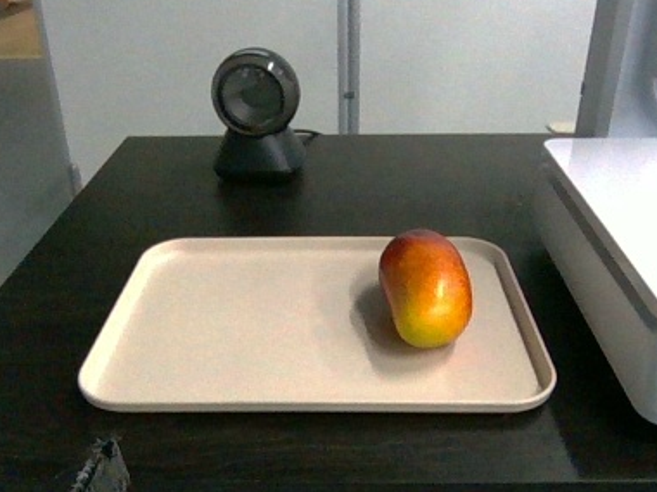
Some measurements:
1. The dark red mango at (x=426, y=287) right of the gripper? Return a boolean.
true
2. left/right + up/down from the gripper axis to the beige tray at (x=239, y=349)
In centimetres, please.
left: 7.6 cm, then down: 20.9 cm
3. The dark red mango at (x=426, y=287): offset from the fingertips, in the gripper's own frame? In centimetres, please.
right: 5.0 cm, then down: 15.9 cm, then forward: 32.0 cm
